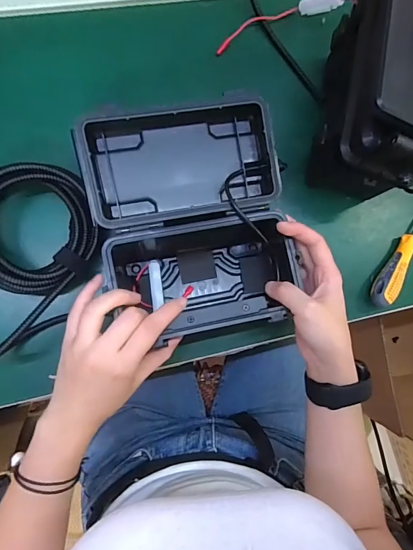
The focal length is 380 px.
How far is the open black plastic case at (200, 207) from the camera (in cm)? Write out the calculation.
Edge pixels: (166, 110), (211, 331)
Real size ≈ 23.1 cm
Apparent size = sqrt((211 - 166)^2 + (331 - 110)^2) = 226 px
Distance = focal length * real size / apparent size = 380 * 23.1 / 226 = 38.8 cm
